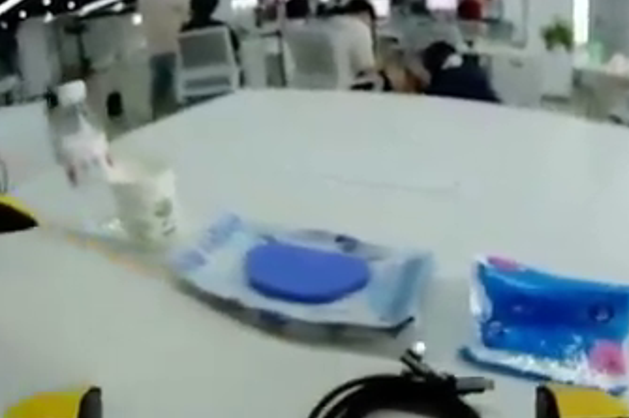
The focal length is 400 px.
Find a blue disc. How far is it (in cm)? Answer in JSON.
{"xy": [286, 272], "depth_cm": 32.7}
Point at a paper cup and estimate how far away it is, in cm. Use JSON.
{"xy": [143, 184], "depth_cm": 35.2}
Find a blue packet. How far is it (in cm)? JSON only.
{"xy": [549, 325], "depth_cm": 24.4}
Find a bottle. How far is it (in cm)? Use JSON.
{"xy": [76, 134], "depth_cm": 37.8}
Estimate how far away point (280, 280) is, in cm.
31.6
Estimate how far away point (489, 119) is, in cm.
80.4
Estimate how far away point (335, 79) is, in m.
2.49
